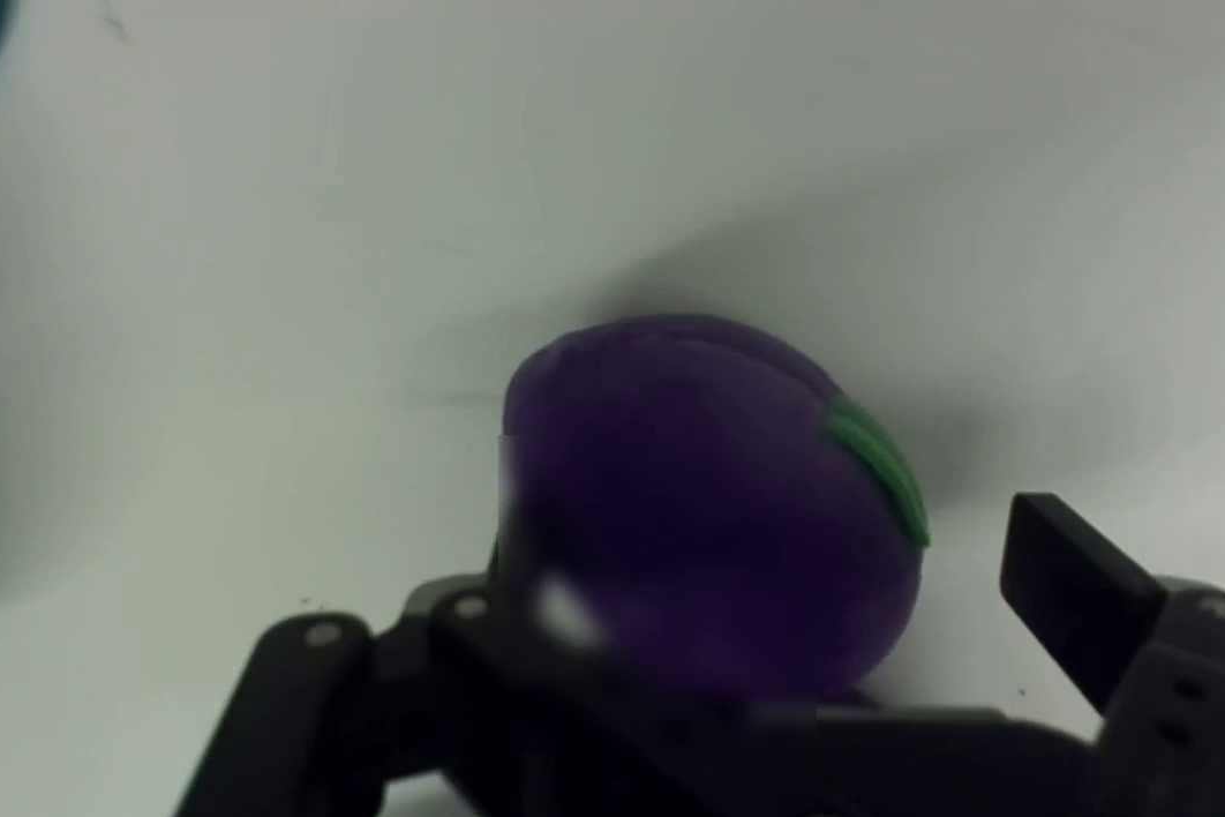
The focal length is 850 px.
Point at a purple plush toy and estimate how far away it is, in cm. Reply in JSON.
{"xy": [722, 488], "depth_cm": 14.6}
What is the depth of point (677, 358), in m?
0.16
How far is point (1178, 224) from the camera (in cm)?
17.1
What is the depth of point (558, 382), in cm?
15.9
